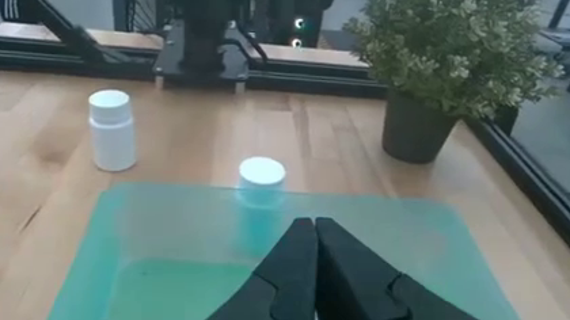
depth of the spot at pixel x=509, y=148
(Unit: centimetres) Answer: 53.4 cm
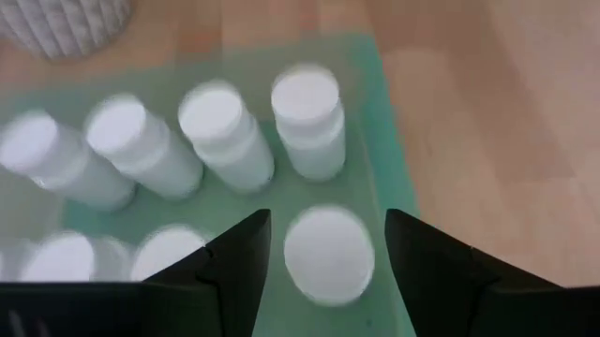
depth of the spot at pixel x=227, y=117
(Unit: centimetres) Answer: 15.5 cm
